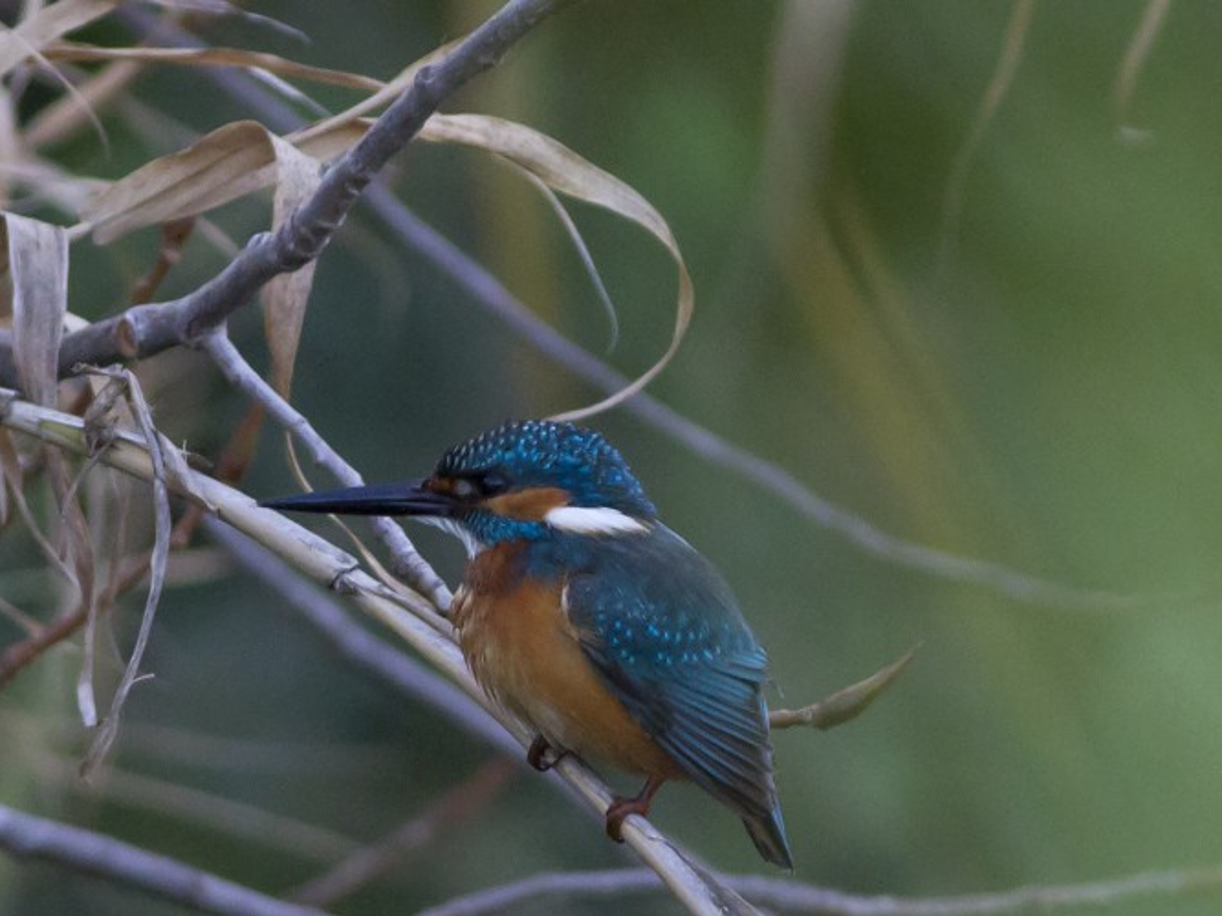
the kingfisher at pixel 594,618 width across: 4.9 centimeters.
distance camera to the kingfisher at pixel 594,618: 55.8 centimeters.
